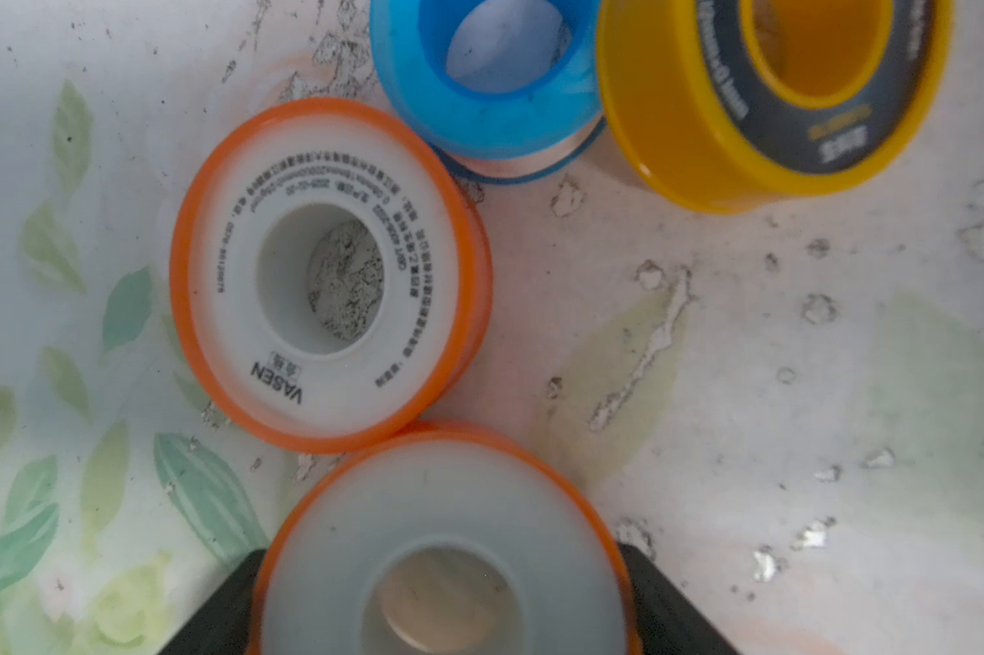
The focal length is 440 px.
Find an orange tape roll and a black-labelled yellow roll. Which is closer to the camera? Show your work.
Orange tape roll: pixel (321, 165), depth ~ 9.4 cm
Black-labelled yellow roll: pixel (731, 67), depth ~ 6.7 cm
Depths: 6.7 < 9.4
Answer: black-labelled yellow roll
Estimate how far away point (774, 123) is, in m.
0.07
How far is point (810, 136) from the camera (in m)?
0.07
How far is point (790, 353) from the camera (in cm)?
9.5
